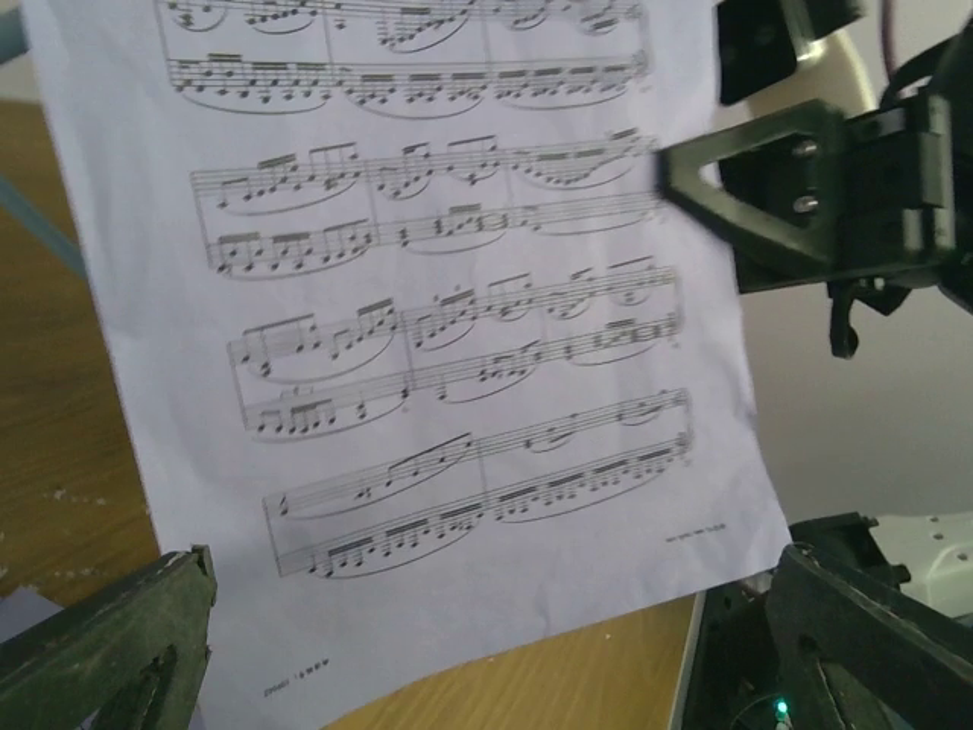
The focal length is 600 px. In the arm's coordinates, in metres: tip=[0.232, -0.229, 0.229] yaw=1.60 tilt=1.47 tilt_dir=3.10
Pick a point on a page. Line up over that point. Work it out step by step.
Page: pixel (423, 338)
Going straight down, the gripper lands: below the image
Offset right in the image ≈ -0.011 m
Offset up in the image ≈ 0.093 m
Image right, in the arm's axes = (cos(yaw), sin(yaw)) = (cos(1.60), sin(1.60)) = (-0.029, 1.000)
Image up, in the arm's axes = (-sin(yaw), cos(yaw)) = (-1.000, -0.029)
Move = offset right * image right + offset up * image up = -0.011 * (-0.029, 1.000) + 0.093 * (-1.000, -0.029) = (-0.093, -0.014) m
Target = tip + move = (0.232, -0.229) + (-0.093, -0.014) = (0.139, -0.243) m
Length of the move = sqrt((-0.093)^2 + (-0.014)^2) = 0.094 m
Lined up to begin with (within 0.02 m)? 0.094 >= 0.02, so no
